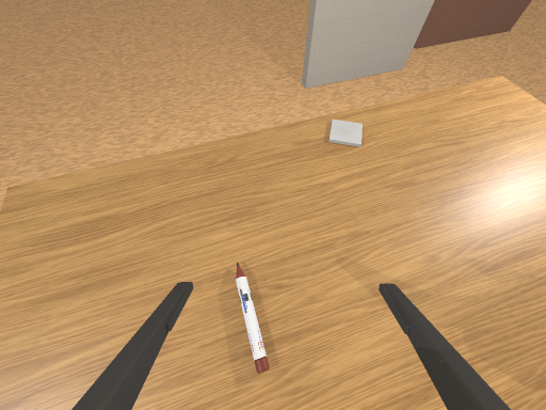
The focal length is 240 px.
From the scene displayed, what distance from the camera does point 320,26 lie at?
1.228 meters

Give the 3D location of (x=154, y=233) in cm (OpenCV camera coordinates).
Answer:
(-13.9, 3.3, 28.0)

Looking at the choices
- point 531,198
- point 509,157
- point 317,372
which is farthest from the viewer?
point 509,157

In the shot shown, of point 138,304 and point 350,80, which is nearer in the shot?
point 138,304

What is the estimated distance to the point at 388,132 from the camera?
37.1cm

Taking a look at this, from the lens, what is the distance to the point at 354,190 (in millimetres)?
313

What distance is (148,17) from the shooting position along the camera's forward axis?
2056mm

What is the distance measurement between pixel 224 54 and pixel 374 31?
3.298ft

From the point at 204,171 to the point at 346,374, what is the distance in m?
0.278

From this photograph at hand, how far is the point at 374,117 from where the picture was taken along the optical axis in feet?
1.279

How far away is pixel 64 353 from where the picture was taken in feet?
0.710

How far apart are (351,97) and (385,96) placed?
212 millimetres

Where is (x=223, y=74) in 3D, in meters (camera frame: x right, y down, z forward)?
(-0.331, -0.872, 1.596)

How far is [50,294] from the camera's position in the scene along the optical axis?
24.4 centimetres

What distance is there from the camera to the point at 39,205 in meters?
0.300

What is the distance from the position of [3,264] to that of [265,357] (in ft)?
0.980
